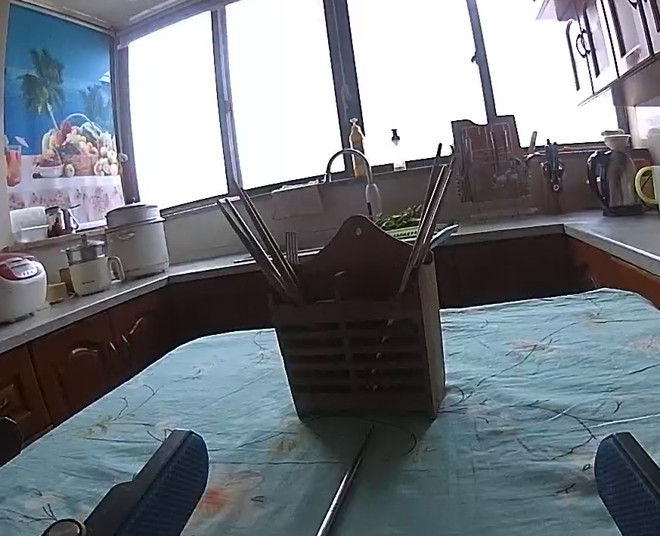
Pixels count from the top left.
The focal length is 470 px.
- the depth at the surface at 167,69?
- approximately 2155 mm
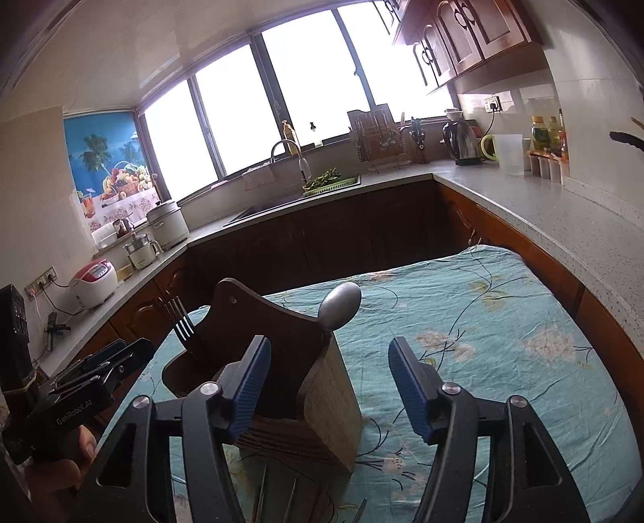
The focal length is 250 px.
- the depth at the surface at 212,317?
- approximately 179 mm
